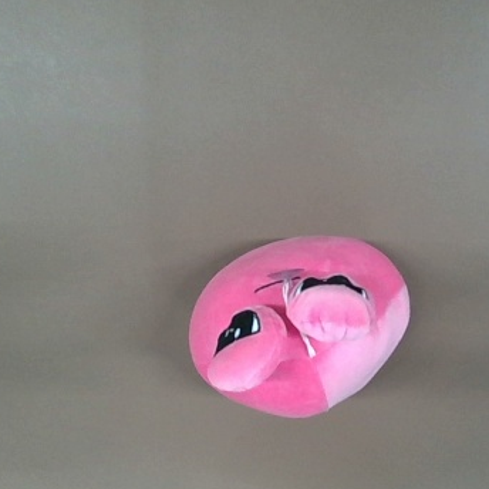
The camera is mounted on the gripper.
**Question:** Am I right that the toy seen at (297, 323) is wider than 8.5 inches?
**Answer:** Nope.

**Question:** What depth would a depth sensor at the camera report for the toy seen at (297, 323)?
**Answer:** Roughly 13.7 inches.

